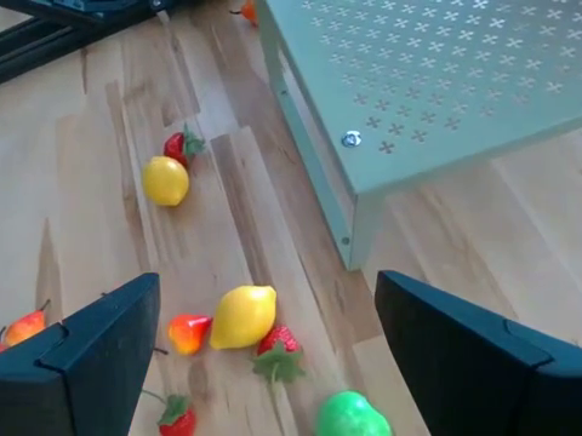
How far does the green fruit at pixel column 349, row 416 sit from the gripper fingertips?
approx. 202mm
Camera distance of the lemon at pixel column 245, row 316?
approx. 290mm
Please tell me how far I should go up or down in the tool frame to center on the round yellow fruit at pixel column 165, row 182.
40mm down
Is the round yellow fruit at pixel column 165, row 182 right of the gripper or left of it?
left
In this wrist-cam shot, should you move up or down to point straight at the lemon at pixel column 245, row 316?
down
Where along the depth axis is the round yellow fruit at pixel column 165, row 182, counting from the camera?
approx. 359mm
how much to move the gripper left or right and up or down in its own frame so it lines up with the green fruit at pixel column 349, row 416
64mm to the right, 162mm down
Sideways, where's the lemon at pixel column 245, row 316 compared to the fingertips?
5mm to the left
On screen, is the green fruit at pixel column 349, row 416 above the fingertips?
no
